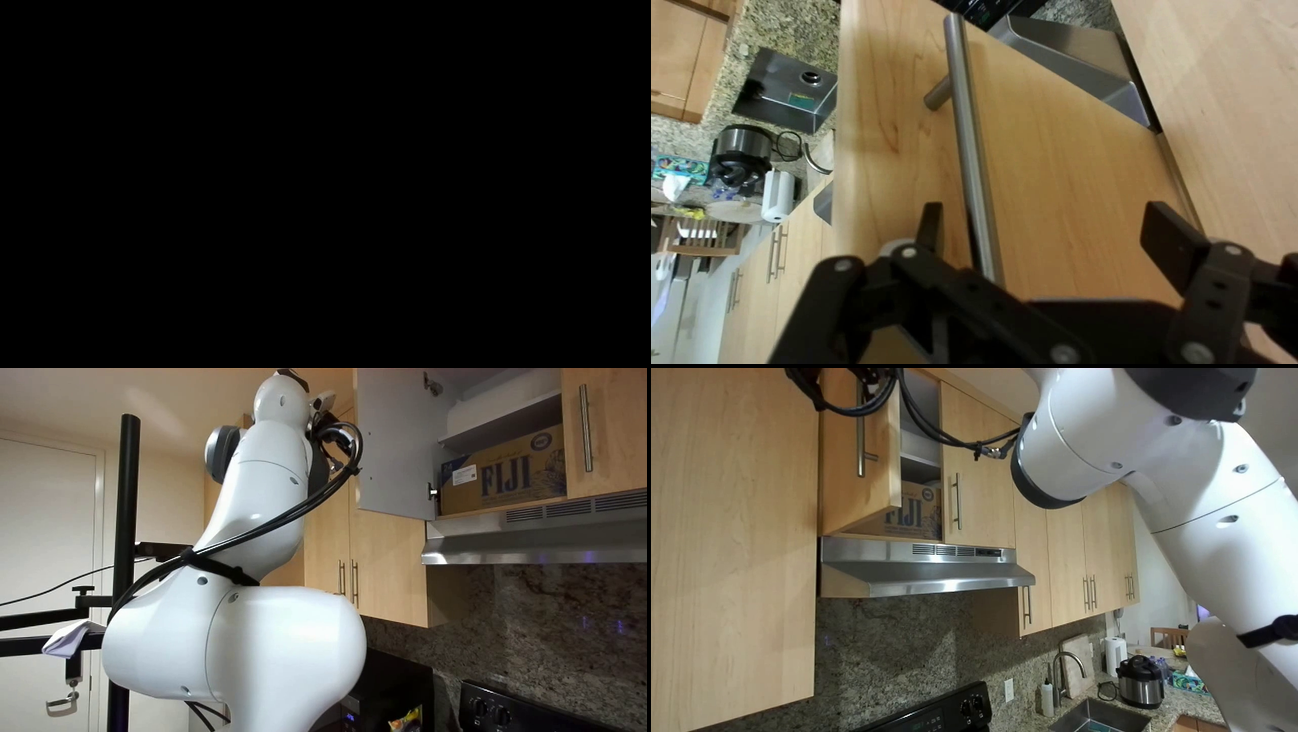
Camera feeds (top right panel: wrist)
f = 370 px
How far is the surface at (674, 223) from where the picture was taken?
About 277.0 centimetres from the camera.
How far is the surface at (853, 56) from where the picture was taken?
About 16.8 centimetres from the camera.
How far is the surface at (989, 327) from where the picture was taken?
About 7.9 centimetres from the camera.
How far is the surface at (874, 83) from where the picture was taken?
About 17.0 centimetres from the camera.
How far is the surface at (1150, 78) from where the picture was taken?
About 52.2 centimetres from the camera.
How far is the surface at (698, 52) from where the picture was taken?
About 231.8 centimetres from the camera.
